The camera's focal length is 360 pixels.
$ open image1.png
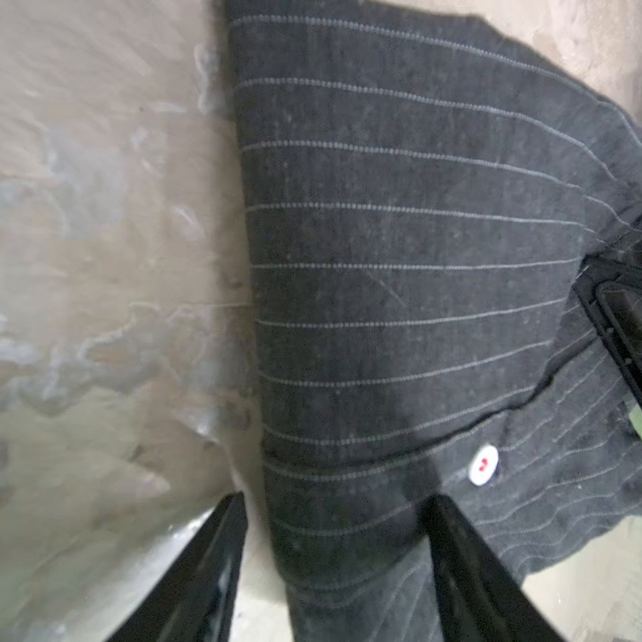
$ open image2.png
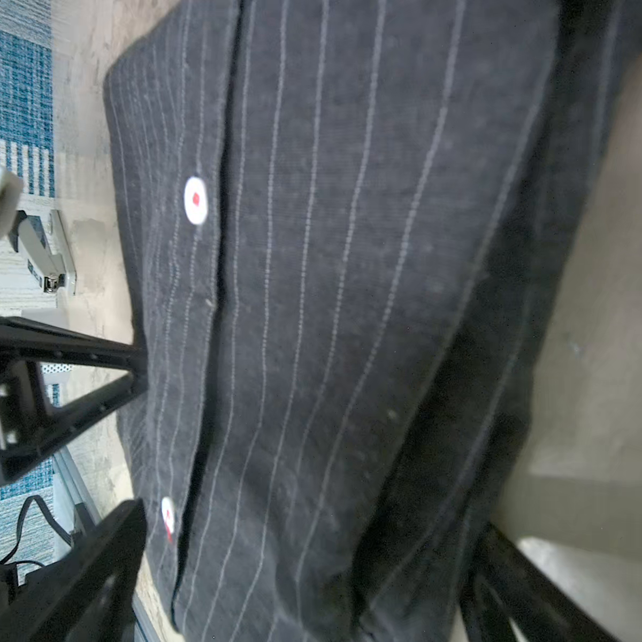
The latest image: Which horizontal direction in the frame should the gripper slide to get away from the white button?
right
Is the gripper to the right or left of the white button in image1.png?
left
